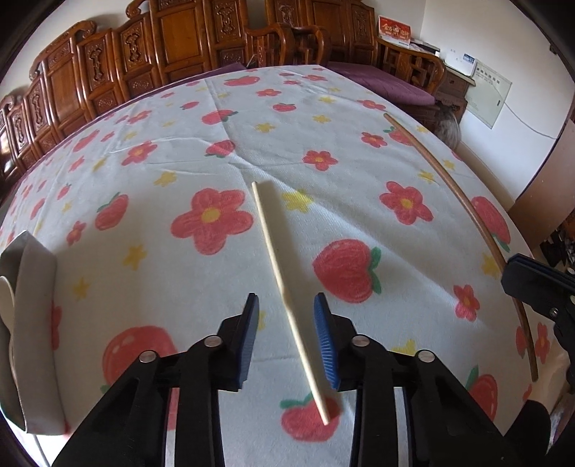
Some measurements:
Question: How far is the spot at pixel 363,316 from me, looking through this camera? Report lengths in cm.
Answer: The spot at pixel 363,316 sits about 13.5 cm away.

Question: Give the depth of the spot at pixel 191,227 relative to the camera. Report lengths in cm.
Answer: That's 17.1 cm.

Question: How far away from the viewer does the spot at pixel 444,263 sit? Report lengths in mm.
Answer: It's about 156 mm away.

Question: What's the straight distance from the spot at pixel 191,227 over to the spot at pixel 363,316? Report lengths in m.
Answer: They're about 0.148 m apart.

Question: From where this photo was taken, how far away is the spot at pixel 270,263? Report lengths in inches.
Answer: About 6.1 in from the camera.

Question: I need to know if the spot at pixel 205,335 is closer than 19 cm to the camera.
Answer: yes

